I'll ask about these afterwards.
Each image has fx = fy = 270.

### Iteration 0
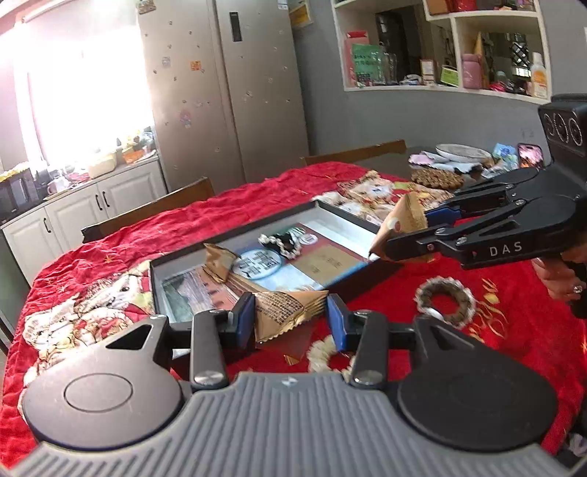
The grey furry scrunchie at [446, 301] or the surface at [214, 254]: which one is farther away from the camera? surface at [214, 254]

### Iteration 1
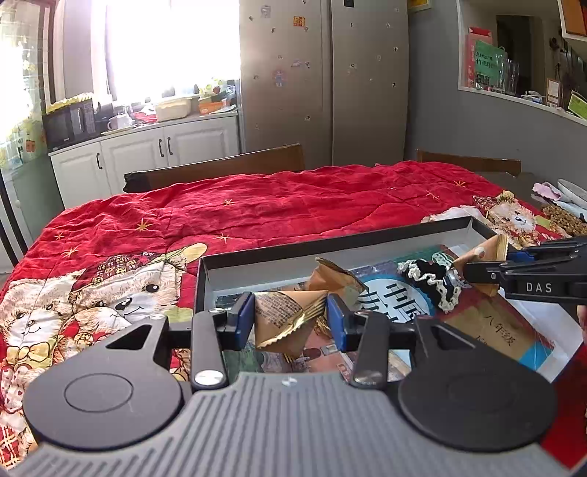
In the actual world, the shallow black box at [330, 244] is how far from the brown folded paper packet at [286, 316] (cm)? 12.9
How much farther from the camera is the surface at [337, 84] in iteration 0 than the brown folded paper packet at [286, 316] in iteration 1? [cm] 124.3
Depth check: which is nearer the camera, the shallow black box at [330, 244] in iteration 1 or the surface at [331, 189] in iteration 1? shallow black box at [330, 244] in iteration 1
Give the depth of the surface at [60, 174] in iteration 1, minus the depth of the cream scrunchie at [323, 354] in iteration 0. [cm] 111.3
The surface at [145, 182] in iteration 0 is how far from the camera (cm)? 161.5
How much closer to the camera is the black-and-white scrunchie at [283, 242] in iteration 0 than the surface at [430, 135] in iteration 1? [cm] 86.5
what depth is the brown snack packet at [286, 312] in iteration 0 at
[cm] 14.0
